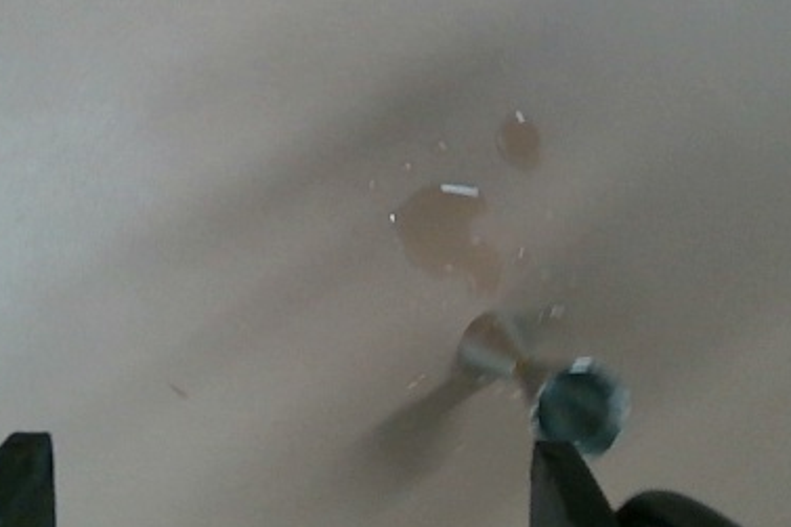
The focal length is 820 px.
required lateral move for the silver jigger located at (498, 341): Right.
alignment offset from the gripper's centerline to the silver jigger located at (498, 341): 10.3 centimeters to the right, then 6.9 centimeters down.
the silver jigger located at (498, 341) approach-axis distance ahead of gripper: 32.7 centimeters.
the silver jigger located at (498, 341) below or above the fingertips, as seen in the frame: Above.
